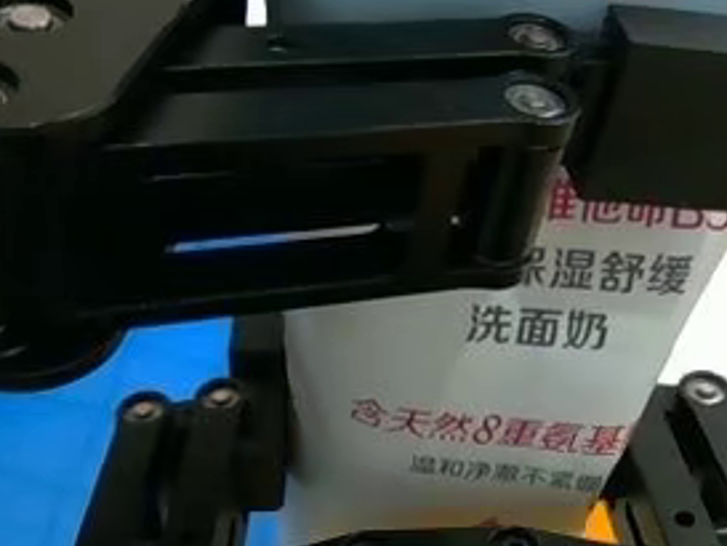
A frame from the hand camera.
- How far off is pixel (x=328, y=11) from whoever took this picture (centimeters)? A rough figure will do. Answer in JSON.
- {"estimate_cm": 10}
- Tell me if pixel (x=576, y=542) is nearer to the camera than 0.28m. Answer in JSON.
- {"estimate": true}
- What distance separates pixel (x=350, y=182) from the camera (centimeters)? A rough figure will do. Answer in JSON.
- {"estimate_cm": 9}
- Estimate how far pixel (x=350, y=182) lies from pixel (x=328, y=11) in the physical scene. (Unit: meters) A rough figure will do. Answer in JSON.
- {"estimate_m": 0.02}
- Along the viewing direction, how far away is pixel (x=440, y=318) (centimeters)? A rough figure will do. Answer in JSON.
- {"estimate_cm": 12}
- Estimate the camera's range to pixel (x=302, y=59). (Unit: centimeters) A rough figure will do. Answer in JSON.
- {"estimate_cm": 9}
